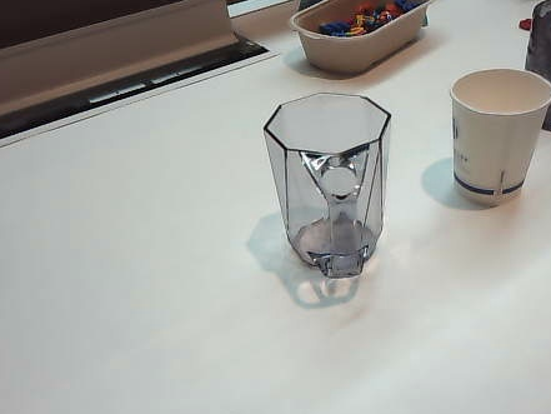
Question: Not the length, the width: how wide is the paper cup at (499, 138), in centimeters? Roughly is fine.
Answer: 6 centimeters.

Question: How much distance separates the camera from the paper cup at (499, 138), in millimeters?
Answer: 396 millimeters.

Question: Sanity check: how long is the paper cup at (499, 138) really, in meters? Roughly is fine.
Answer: 0.10 meters.

